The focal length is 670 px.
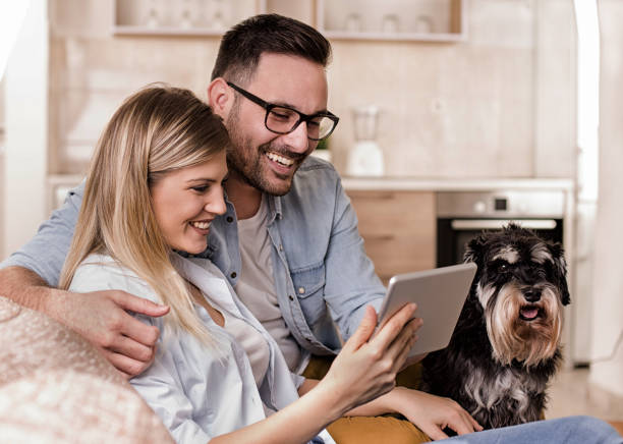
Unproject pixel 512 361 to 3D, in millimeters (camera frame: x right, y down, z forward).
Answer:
(428, 296, 1428)

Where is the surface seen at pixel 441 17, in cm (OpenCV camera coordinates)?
(82, -129, 424)

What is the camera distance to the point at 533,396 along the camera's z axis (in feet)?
4.70

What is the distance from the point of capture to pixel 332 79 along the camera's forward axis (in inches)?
165

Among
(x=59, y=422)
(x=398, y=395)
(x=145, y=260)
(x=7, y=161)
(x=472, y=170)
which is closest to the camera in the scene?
(x=59, y=422)

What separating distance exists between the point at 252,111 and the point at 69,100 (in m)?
2.87

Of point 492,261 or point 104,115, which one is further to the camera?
point 104,115

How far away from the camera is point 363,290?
5.29ft

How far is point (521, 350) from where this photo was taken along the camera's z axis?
4.64 ft

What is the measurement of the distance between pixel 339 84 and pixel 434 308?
3.22 meters

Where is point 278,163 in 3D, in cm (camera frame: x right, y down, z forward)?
(-8, -13, 154)

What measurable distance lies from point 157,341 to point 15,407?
29 cm

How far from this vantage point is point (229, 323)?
1.29 m

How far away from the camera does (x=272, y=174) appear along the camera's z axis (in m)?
1.54

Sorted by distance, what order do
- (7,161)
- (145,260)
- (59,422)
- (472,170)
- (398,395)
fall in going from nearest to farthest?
(59,422)
(145,260)
(398,395)
(7,161)
(472,170)

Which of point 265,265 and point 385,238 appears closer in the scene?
point 265,265

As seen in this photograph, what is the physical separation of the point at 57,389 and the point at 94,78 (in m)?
3.53

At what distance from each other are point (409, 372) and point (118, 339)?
0.85 meters

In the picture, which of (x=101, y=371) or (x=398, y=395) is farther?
(x=398, y=395)

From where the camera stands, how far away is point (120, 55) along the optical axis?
405 centimetres

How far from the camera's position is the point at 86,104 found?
4039 mm

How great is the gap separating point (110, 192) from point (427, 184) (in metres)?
2.62

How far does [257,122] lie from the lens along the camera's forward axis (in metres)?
1.54
